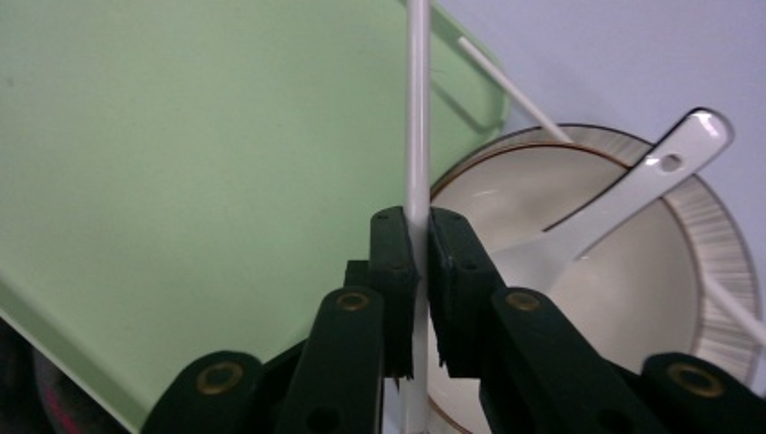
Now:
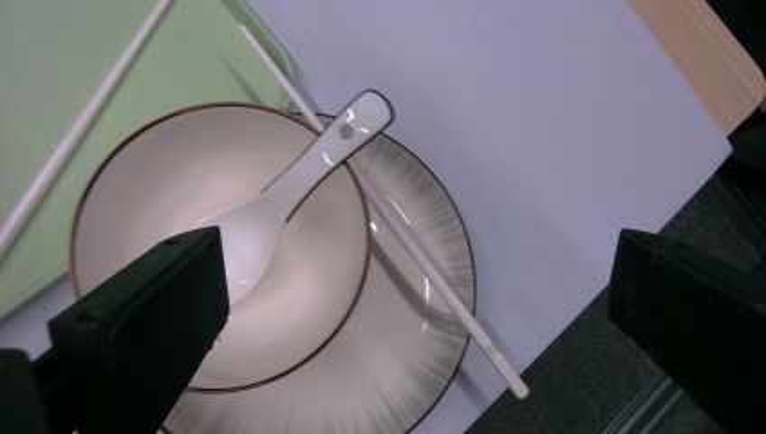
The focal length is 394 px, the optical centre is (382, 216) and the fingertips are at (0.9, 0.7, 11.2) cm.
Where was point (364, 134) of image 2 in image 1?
[694, 163]
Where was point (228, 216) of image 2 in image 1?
[499, 258]
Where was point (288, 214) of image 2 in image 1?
[578, 252]
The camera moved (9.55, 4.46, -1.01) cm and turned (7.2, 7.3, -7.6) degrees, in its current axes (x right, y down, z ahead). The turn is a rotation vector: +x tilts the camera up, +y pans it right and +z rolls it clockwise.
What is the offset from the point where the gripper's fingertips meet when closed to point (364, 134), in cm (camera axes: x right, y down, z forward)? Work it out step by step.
Same point in image 1: (694, 163)
Lens distortion: small
Without the rotation = (694, 163) rotated by (-7.2, -7.3, 7.6) degrees = (620, 250)
Shift in x = 620 - 364 = 256 px
Pixels from centre = 620 - 382 = 238 px
Depth = (focal length * move right - pixels from centre * move ahead) / shift = (394 * 9.55 - 238 * (-1.01)) / 256 = (3762.7 - (-240.38)) / 256 = 4003.08 / 256 = 15.6 cm
Right of the camera = (x - centre x) * depth / focal length = (364 - 382) * 15.6 / 394 = -0.7 cm
Down from the camera = (y - centre y) * depth / focal length = (134 - 216) * 15.6 / 394 = -3.2 cm
From the fingertips = (right, down, depth) - fingertips = (-0.7, -3.2, 15.6) - (0.9, 0.7, 11.2) = (-1.6, -3.9, 4.4) cm
Between the fingers? no
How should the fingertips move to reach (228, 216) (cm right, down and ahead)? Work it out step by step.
Same point in image 1: (499, 258)
Lens distortion: small
Without the rotation = (499, 258) rotated by (-7.2, -7.3, 7.6) degrees = (439, 319)
Shift in x = 439 - 228 = 211 px
Pixels from centre = 439 - 382 = 57 px
Depth = (focal length * move right - pixels from centre * move ahead) / shift = (394 * 9.55 - 57 * (-1.01)) / 211 = (3762.7 - (-57.57)) / 211 = 3820.27 / 211 = 18.1 cm
Right of the camera = (x - centre x) * depth / focal length = (228 - 382) * 18.1 / 394 = -7.1 cm
Down from the camera = (y - centre y) * depth / focal length = (216 - 216) * 18.1 / 394 = 0.0 cm
From the fingertips = (right, down, depth) - fingertips = (-7.1, 0.0, 18.1) - (0.9, 0.7, 11.2) = (-8.0, -0.7, 6.9) cm
Between the fingers? no
